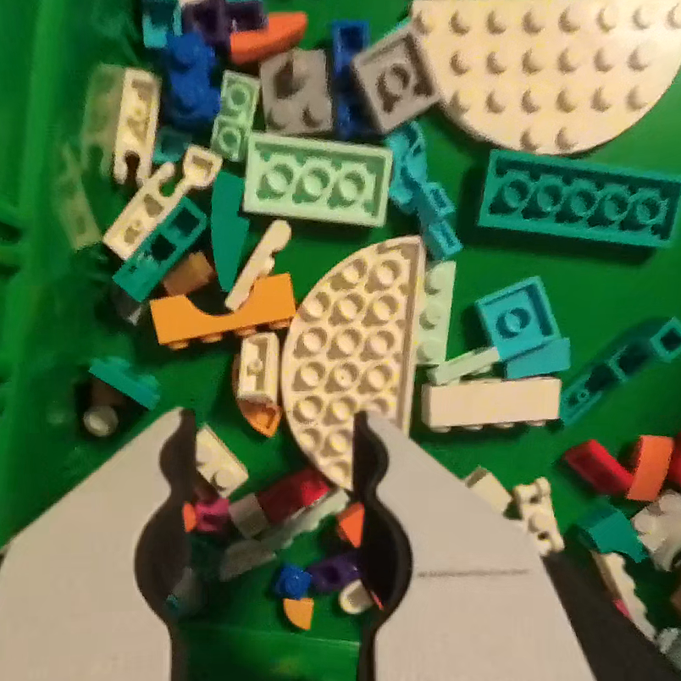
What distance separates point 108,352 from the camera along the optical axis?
159 millimetres

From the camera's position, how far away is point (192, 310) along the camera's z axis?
0.156 meters

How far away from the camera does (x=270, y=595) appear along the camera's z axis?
17.0 cm

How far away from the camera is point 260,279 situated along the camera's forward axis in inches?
6.23

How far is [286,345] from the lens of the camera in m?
0.163

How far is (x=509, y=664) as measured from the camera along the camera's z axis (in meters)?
0.074

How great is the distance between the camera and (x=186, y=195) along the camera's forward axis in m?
0.159

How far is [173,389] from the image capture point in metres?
0.163
